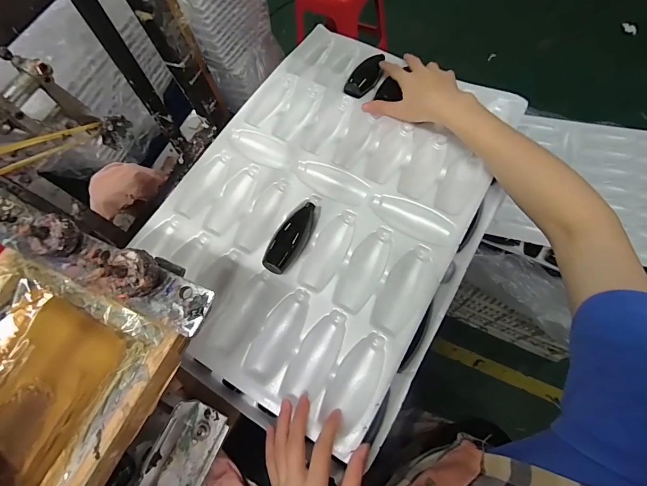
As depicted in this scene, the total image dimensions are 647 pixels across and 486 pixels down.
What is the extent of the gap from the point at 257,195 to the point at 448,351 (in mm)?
1103

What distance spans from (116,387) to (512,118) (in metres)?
0.567

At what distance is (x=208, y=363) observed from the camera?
39.9 cm

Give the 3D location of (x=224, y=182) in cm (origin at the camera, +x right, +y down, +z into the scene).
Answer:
(-13.9, -8.5, 48.5)

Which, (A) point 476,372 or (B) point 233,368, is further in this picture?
(A) point 476,372

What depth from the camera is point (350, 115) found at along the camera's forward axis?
514 mm

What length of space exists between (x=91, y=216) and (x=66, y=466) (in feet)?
1.130

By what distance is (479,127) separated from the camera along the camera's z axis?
0.417 m

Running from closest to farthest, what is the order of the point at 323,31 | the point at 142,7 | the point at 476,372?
1. the point at 142,7
2. the point at 323,31
3. the point at 476,372

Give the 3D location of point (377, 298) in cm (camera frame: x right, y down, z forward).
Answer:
(6.3, 6.5, 40.4)

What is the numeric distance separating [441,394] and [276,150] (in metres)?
0.932

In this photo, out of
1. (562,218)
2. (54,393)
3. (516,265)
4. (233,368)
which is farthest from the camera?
(516,265)

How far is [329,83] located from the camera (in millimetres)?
539

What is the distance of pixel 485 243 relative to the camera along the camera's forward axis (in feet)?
2.975

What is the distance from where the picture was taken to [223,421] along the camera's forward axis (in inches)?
13.77

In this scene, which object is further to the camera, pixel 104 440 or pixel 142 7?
pixel 142 7

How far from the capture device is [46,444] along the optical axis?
0.735 feet

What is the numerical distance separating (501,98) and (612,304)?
361 millimetres

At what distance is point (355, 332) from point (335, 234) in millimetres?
123

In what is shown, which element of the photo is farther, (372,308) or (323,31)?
(323,31)

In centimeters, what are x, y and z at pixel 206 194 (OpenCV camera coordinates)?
(-16.3, -6.8, 48.3)

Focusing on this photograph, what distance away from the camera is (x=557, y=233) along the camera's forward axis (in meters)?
0.358

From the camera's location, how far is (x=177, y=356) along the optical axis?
8.96 inches
